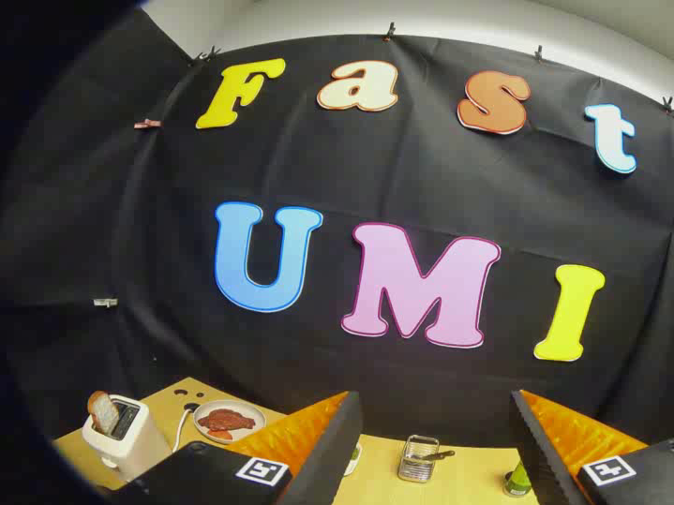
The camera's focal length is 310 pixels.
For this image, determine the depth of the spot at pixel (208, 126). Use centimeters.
~91.1 centimeters.
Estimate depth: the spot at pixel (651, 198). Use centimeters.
~50.7 centimeters.
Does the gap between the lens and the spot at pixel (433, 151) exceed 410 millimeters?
Yes.
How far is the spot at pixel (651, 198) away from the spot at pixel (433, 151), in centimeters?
~65.1 centimeters.
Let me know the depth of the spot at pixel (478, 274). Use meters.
~0.641 meters.
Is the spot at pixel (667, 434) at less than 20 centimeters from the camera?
No.
